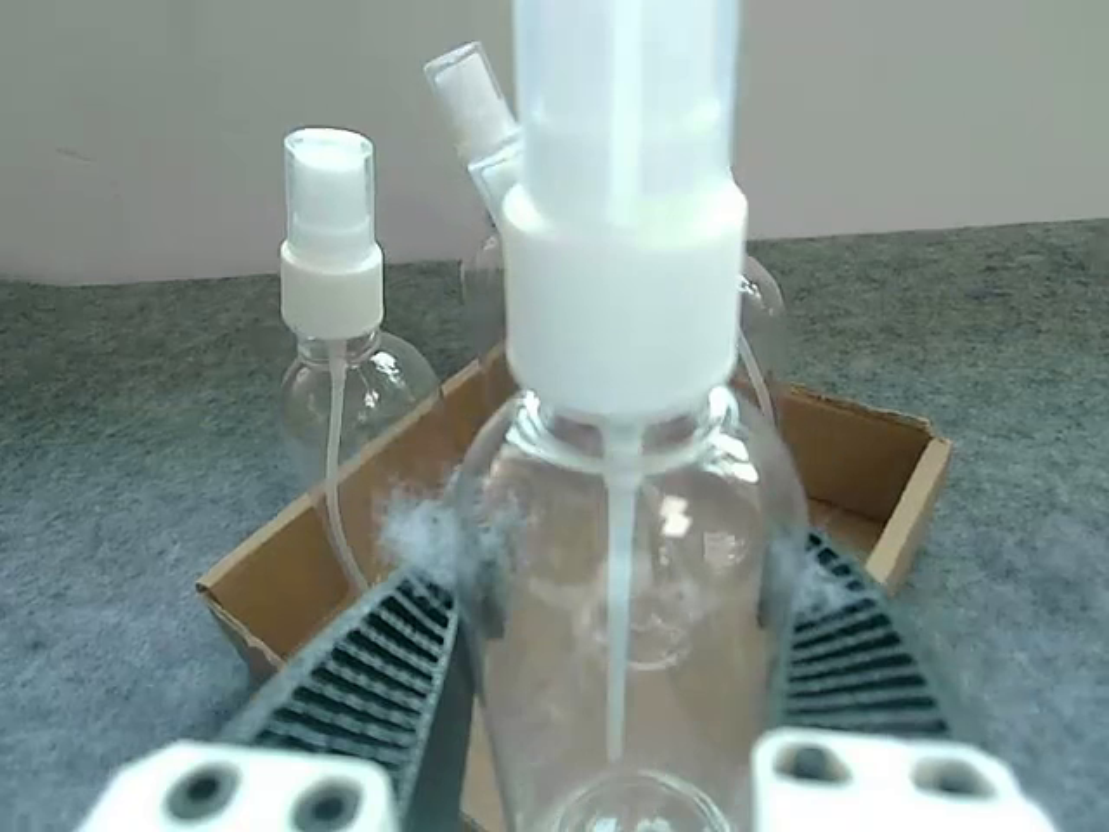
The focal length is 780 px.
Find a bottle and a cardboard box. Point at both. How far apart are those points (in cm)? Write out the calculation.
Bottle: at (356, 380), depth ≈ 18.5 cm
Cardboard box: at (872, 467), depth ≈ 23.5 cm
Gap in the image plane ≈ 14.4 cm
Depth gap = 23.5 - 18.5 = 5.0 cm
Distance = sqrt(gap in the image plane^2 + depth gap^2) = sqrt(14.4^2 + 5.0^2) = 15.2 cm
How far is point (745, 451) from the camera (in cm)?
8.5
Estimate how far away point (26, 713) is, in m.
0.235
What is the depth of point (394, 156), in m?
0.404
